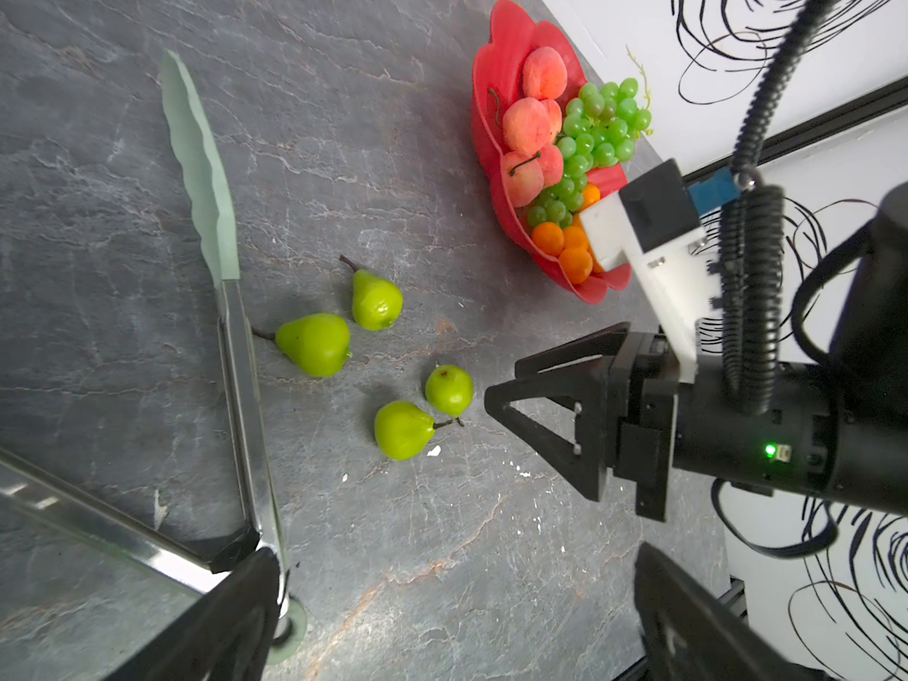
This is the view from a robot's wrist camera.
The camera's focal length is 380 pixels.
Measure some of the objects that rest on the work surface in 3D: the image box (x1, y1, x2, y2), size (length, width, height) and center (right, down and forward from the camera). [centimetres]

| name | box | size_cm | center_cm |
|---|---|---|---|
| green pear | [275, 313, 351, 377] | [2.9, 2.5, 2.9] | [-7.1, 0.3, 19.5] |
| green pear | [374, 400, 437, 461] | [2.8, 2.3, 3.4] | [-3.3, 4.8, 21.7] |
| green pear | [339, 255, 403, 331] | [4.2, 2.4, 2.6] | [-4.9, -2.6, 22.4] |

